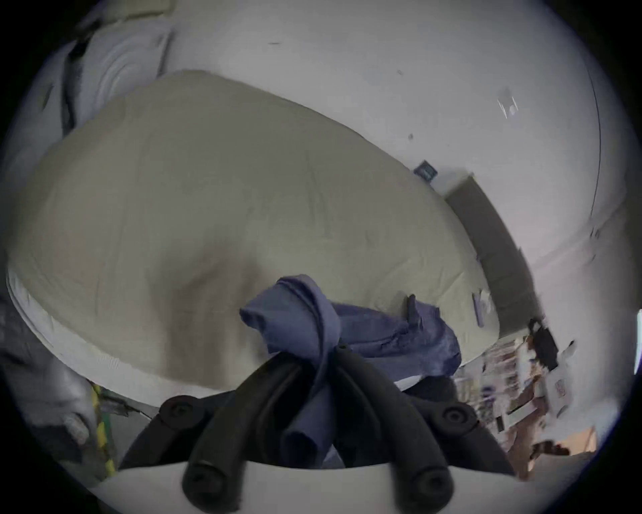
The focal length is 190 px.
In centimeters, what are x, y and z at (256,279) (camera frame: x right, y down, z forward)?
(-10.0, 3.4, 28.1)

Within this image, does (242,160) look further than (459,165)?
No

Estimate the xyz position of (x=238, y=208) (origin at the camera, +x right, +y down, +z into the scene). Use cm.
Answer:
(-15.3, -9.1, 32.4)

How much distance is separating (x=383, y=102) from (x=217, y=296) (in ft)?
3.933

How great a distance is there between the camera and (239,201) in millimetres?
332

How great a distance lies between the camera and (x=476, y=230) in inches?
37.91

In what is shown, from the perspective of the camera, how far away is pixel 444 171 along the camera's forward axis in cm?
115.3

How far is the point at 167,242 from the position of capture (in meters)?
0.233

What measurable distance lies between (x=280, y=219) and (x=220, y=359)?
265 mm

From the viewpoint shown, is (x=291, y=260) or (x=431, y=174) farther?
(x=431, y=174)

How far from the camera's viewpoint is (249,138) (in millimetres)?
447

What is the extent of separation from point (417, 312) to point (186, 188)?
1.785 ft

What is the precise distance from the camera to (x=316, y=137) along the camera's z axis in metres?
0.649

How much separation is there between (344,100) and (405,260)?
932 millimetres

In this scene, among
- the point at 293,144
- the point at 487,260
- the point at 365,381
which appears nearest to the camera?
the point at 365,381

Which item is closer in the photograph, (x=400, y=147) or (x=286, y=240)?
(x=286, y=240)

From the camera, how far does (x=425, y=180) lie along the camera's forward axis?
1168 mm

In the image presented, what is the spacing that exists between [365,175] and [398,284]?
1.420 feet

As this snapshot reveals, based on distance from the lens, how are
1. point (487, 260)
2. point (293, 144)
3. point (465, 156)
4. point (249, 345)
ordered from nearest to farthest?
1. point (249, 345)
2. point (293, 144)
3. point (487, 260)
4. point (465, 156)

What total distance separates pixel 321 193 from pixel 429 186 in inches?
40.94

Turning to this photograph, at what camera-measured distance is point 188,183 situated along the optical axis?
294 millimetres

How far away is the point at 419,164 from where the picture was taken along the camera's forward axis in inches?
44.84

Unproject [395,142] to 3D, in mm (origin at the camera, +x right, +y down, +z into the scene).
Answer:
(471, -740, 1011)
